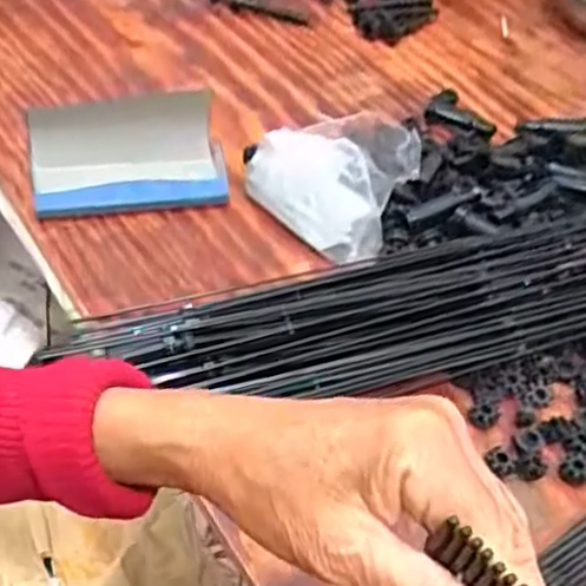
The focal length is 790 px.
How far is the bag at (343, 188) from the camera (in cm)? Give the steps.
Edge pixels: (245, 174), (419, 174)
Actual size ~ 13.8 cm
Size in pixels = 419 - 245 = 174 px
Depth = focal length * actual size / size in pixels = 790 * 13.8 / 174 = 62.7 cm
